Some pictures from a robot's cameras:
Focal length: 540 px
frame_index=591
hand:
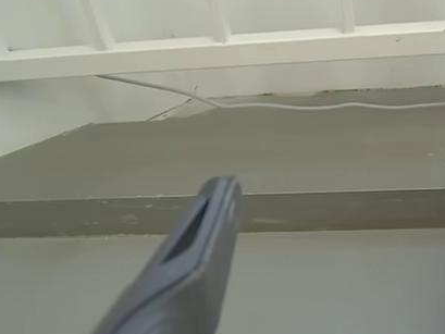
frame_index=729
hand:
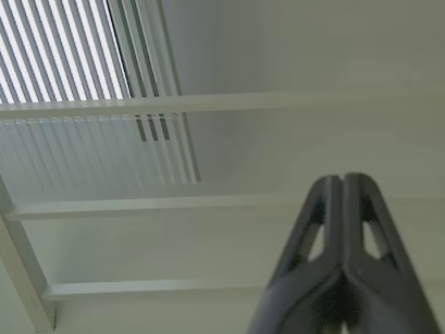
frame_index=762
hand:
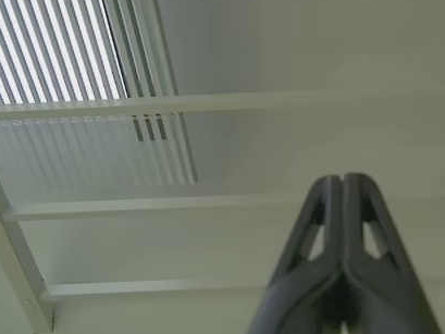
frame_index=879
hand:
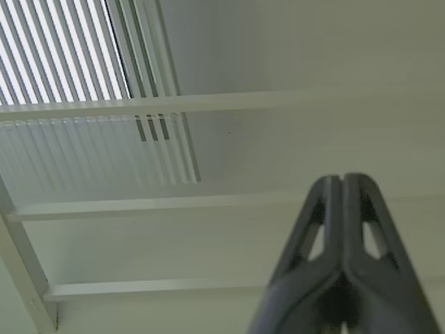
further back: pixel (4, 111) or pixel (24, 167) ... Pixel (24, 167)
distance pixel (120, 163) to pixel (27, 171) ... 6.7 inches
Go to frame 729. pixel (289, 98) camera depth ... 31.8 inches
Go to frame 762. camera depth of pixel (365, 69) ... 37.9 inches
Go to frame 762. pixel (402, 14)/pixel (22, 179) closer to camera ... Pixel (402, 14)
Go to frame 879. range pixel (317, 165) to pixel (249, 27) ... 13.0 inches
